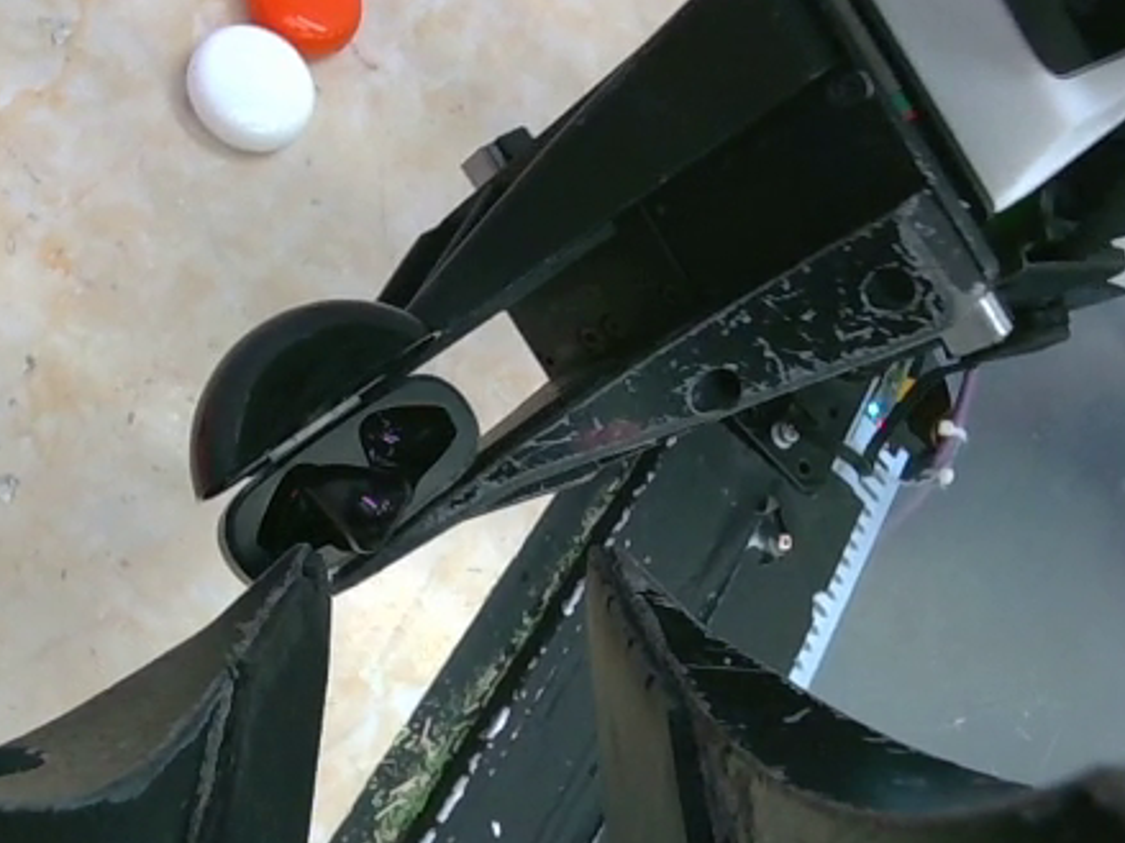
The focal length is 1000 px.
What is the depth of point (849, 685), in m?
0.485
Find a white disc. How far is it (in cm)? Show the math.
Position in the image: (249, 83)
Endpoints: (204, 41), (296, 134)
Size in pixels = sqrt((296 - 204)^2 + (134 - 41)^2) = 131 px
Physical size ≈ 4.7 cm
Depth = focal length * physical size / size in pixels = 1000 * 4.7 / 131 = 35.9 cm
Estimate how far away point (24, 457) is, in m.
0.332
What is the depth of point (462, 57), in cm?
45.5
